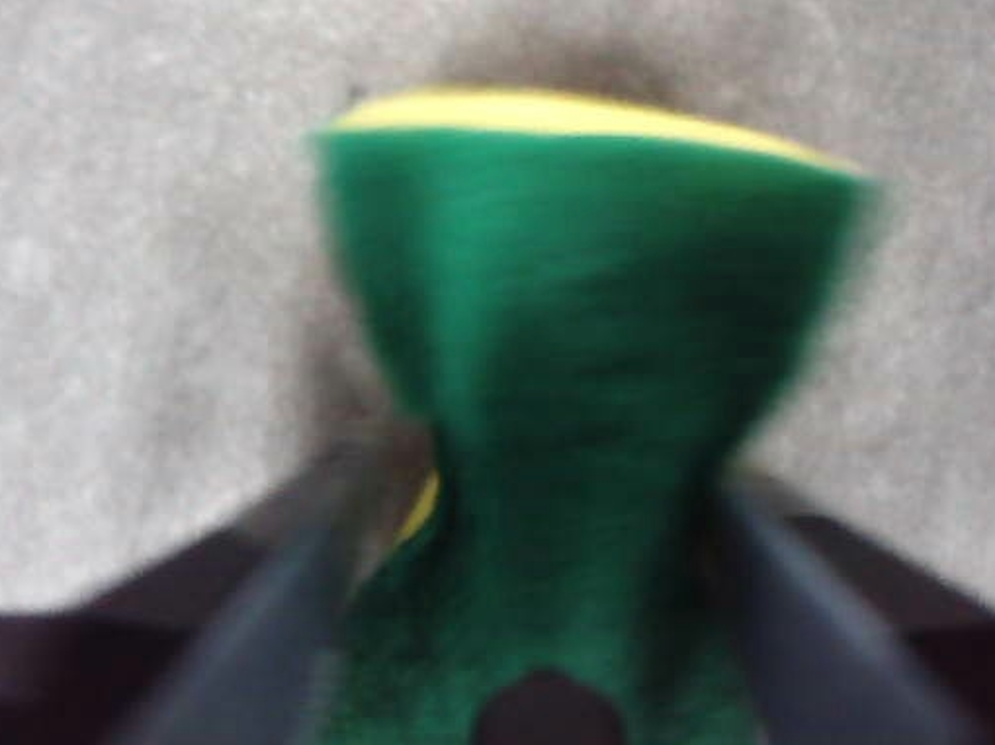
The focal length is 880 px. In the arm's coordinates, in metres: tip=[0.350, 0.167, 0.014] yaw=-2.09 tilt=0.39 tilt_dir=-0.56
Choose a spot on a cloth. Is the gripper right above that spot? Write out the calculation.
Cloth: at (587, 399)
Where the gripper would land: (532, 443)
Gap right in the image ≈ 0.007 m
Gap up in the image ≈ 0.010 m
Image right, in the arm's axes = (cos(yaw), sin(yaw)) = (cos(-2.09), sin(-2.09)) = (-0.496, -0.868)
Image up, in the arm's axes = (-sin(yaw), cos(yaw)) = (0.868, -0.496)
Move = gap right × image right + gap up × image up = 0.007 × (-0.496, -0.868) + 0.010 × (0.868, -0.496) = (0.005, -0.011) m
Target = tip + move = (0.350, 0.167) + (0.005, -0.011) = (0.355, 0.156) m
Length of the move = √(0.005² + (-0.011)²) = 0.012 m
Lined up (within 0.02 m)? 0.012 < 0.02, so yes
